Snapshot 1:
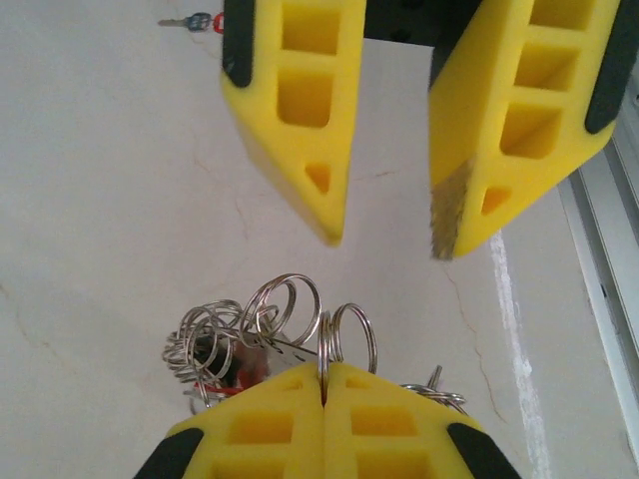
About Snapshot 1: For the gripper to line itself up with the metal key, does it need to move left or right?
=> left
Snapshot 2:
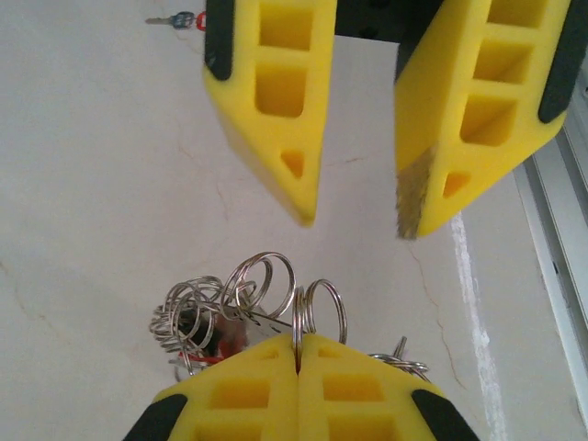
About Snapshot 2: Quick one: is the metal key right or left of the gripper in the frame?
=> left
